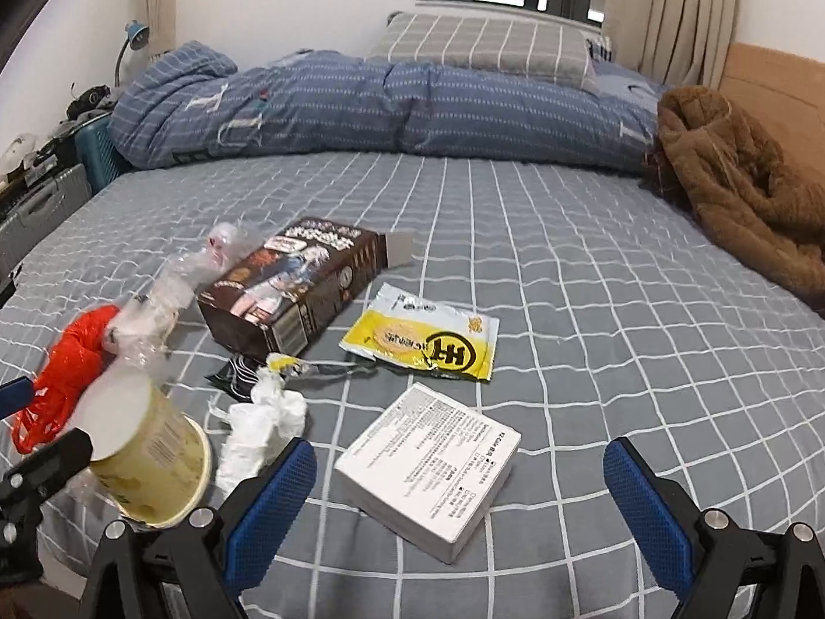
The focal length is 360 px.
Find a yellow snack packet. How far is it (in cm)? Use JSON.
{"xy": [422, 343], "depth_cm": 27.4}
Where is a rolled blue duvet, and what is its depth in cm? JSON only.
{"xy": [367, 110], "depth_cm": 62.5}
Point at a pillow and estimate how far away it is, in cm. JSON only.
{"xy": [484, 43], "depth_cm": 69.5}
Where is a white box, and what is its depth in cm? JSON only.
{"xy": [431, 472], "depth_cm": 16.1}
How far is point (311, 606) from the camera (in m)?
0.14
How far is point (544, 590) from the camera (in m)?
0.16
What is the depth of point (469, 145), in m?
0.70
